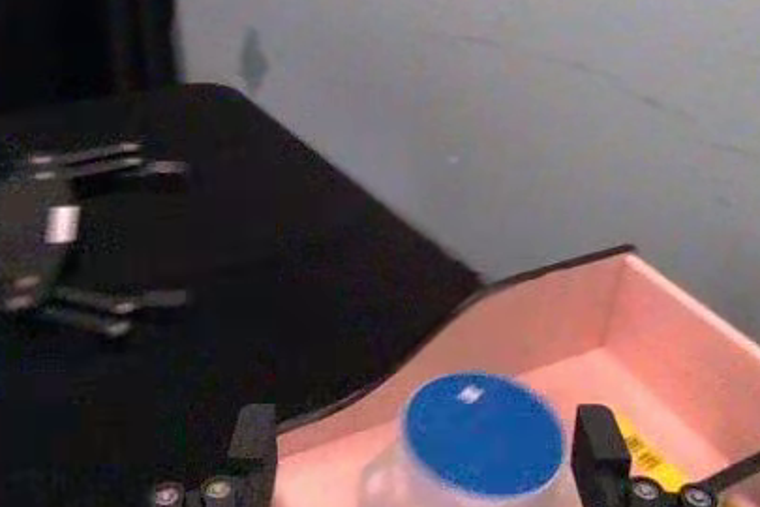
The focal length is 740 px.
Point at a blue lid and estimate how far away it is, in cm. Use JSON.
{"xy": [481, 429], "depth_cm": 22.6}
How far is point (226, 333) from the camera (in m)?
0.481
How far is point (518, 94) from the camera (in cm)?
47.2
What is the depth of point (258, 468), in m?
0.143
